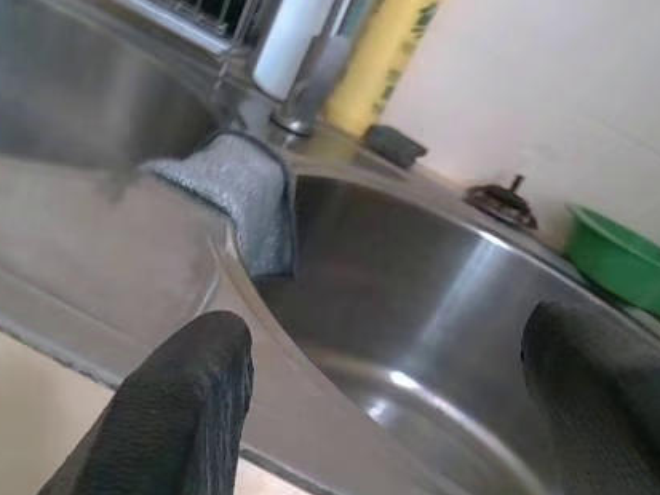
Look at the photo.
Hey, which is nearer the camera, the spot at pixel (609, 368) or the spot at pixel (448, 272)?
spot at pixel (609, 368)
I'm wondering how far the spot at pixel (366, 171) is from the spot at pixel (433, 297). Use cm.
12.3
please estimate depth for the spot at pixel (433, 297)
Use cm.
55.9
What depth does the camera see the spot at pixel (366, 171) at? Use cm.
54.3
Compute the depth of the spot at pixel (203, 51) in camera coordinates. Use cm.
57.9
